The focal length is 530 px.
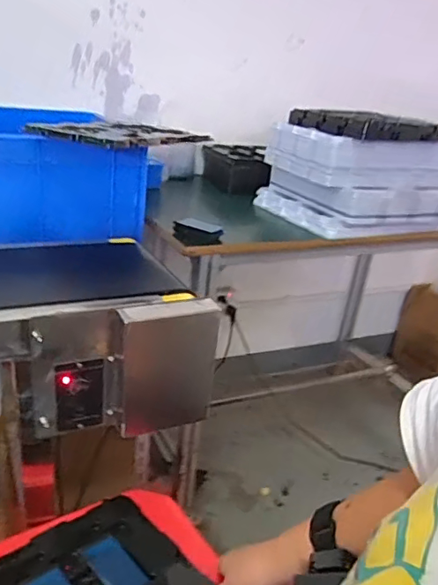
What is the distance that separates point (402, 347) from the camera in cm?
206.7

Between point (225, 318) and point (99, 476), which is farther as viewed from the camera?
point (225, 318)

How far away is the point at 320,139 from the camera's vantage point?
1.066m

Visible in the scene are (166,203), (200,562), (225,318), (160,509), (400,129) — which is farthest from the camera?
(225,318)

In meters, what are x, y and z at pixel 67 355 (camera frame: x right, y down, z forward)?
(-0.177, 0.074, 0.602)

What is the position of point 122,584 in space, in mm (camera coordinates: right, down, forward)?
(-104, 316, 546)

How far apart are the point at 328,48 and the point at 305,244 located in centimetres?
73.2

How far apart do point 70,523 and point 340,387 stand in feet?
4.292

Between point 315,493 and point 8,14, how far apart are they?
1.362 m

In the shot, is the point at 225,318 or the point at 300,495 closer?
the point at 300,495

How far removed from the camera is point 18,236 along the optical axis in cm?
88.5

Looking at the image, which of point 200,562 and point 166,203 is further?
point 166,203

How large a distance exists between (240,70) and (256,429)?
106.1cm

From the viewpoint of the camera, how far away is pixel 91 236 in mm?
910

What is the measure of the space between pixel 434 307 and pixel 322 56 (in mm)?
1021

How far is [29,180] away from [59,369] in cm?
38.5

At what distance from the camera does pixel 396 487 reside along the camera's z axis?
42.5 centimetres

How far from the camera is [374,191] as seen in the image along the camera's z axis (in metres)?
1.101

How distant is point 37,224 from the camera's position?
2.905ft

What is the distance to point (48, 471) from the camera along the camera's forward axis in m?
0.713

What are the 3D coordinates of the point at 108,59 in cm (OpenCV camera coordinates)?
(-26.2, -54.4, 126.8)

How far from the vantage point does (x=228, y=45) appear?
143.9 cm

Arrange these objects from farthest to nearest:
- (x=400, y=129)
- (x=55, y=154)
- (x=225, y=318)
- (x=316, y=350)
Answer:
(x=316, y=350) → (x=225, y=318) → (x=400, y=129) → (x=55, y=154)
